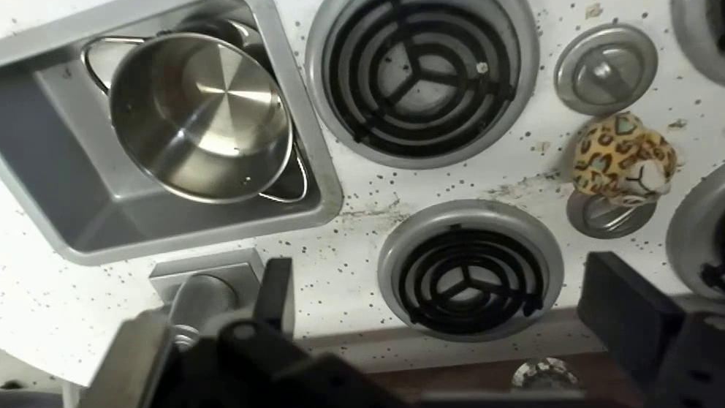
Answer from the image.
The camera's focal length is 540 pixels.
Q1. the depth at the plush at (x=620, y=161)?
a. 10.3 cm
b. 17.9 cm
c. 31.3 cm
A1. c.

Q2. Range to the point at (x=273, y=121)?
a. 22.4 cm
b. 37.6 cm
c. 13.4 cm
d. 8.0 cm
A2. b.

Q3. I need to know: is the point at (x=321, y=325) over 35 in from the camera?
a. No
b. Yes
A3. a.

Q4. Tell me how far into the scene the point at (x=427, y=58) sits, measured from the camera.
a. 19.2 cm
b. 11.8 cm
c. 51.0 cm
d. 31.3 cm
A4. d.

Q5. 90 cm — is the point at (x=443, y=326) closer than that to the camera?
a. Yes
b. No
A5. a.

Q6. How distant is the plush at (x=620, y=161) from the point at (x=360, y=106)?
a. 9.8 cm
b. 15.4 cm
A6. b.

